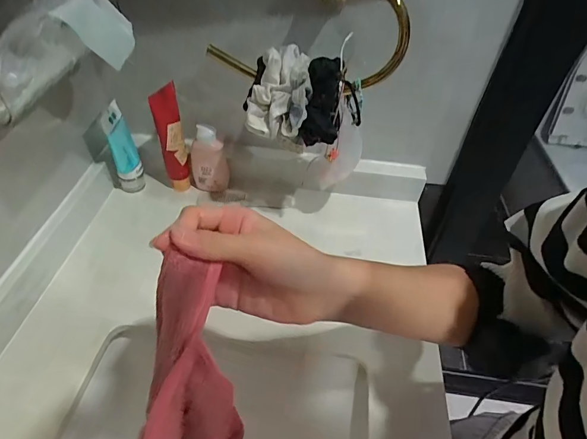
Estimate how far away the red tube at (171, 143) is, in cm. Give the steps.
Opposite edges: (161, 87), (182, 191)
Physical size ≈ 15.3 cm
Size in the image = √((182 − 161)² + (191 − 87)²) = 106 px
Focal length ≈ 390 px
Depth = focal length × physical size / size in the image = 390 × 15.3 / 106 = 56.3 cm
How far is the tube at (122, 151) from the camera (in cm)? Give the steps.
Opposite edges: (110, 102), (138, 191)
Physical size ≈ 13.8 cm
Size in the image = √((138 − 110)² + (191 − 102)²) = 93 px
Depth = focal length × physical size / size in the image = 390 × 13.8 / 93 = 57.9 cm
